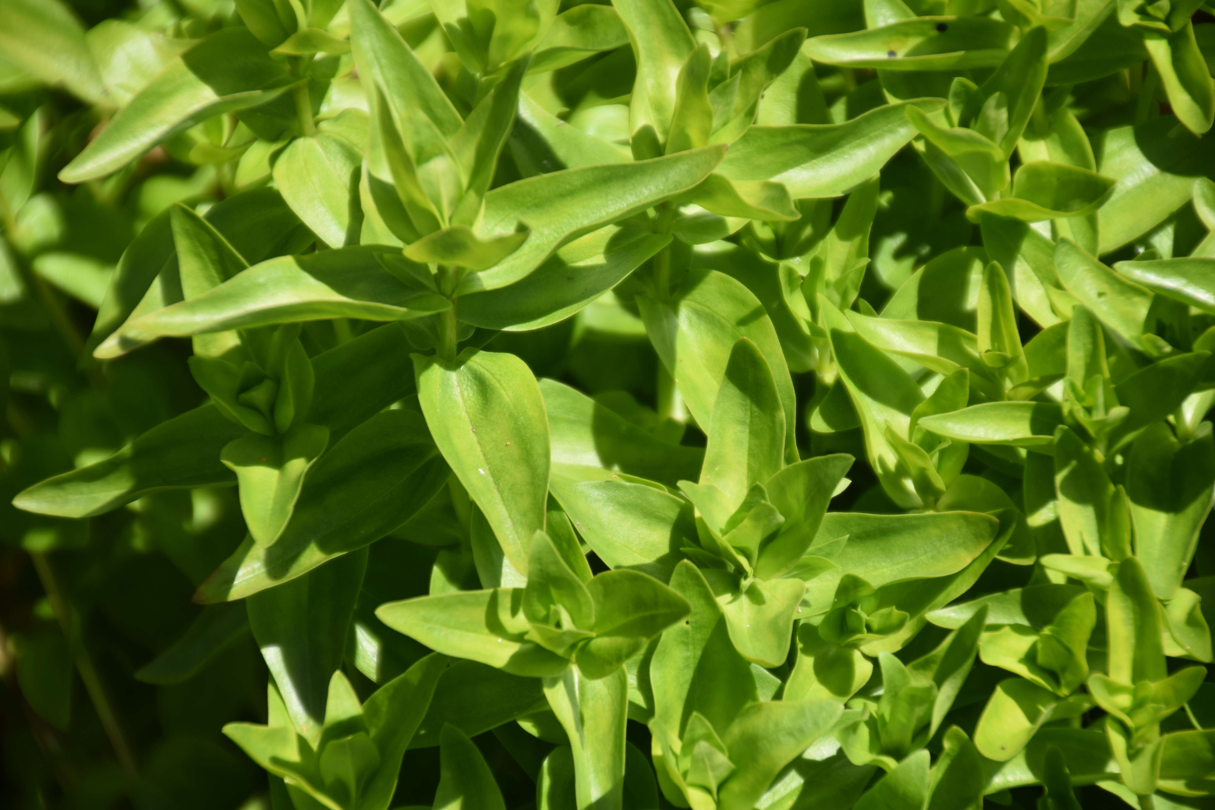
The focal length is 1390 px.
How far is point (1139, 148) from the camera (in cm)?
26.6
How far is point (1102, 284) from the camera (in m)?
0.237
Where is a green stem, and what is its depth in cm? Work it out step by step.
Position in the image: (85, 668)
Opposite edges: (34, 551), (134, 777)
Size in the image = √((134 − 34)² + (777 − 551)²) = 247 px
Physical size ≈ 4.7 cm
Distance = focal length × physical size / size in the image = 1390 × 4.7 / 247 = 26.4 cm
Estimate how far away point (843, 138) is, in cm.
23.8
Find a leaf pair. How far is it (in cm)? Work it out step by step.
Position in the image: (544, 616)
Opposite edges: (389, 626), (685, 609)
Size in the image = √((685 − 389)² + (626 − 609)²) = 296 px
Physical size ≈ 4.5 cm
Distance = focal length × physical size / size in the image = 1390 × 4.5 / 296 = 21.1 cm
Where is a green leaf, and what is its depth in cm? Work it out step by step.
Position in the image: (210, 432)
Opposite edges: (24, 509), (407, 363)
Size in the image = √((407 − 24)² + (509 − 363)²) = 410 px
Physical size ≈ 6.7 cm
Distance = focal length × physical size / size in the image = 1390 × 6.7 / 410 = 22.7 cm
